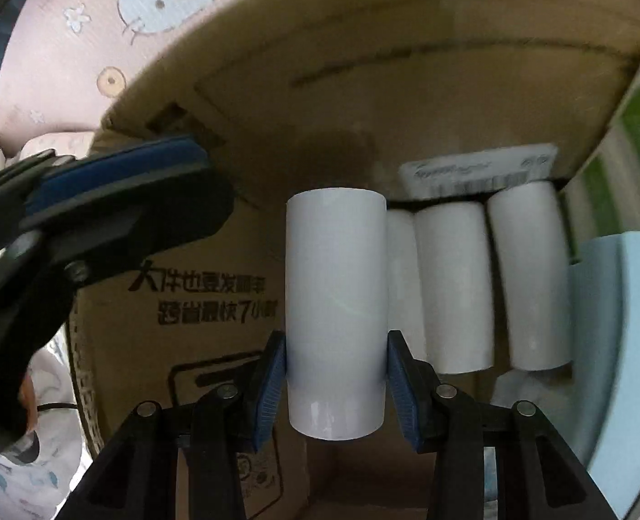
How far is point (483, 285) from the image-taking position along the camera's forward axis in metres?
0.135

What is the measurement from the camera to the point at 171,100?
0.070 meters

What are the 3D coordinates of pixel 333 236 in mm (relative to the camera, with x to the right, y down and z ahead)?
(5, -8, 99)

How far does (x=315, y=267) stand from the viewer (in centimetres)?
10.0

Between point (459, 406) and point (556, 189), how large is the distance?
0.413 ft

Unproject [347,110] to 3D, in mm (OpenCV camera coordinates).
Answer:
(8, -48, 80)

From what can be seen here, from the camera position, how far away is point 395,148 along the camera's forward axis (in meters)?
0.098

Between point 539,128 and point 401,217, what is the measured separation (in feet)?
0.306

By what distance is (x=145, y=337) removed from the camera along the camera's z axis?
0.267ft

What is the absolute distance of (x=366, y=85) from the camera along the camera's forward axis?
6.9cm

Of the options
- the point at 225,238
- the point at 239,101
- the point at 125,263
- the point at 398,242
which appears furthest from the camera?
the point at 398,242

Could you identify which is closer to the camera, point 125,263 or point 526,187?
point 125,263

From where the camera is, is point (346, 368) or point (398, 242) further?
point (398, 242)

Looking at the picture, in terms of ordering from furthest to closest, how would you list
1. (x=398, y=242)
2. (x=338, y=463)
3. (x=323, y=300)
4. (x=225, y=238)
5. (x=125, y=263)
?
(x=338, y=463) > (x=398, y=242) > (x=225, y=238) > (x=323, y=300) > (x=125, y=263)

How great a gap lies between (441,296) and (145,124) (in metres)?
0.161

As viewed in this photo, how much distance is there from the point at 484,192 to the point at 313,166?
92 millimetres

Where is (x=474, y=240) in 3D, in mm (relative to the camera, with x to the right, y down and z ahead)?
(86, -11, 138)

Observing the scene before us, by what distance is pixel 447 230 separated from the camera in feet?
0.468

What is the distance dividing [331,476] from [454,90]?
24.3 cm

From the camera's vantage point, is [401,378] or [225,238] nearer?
[401,378]

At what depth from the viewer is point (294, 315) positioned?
0.104 meters

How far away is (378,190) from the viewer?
0.130 metres

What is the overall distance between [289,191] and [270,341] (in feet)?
0.234
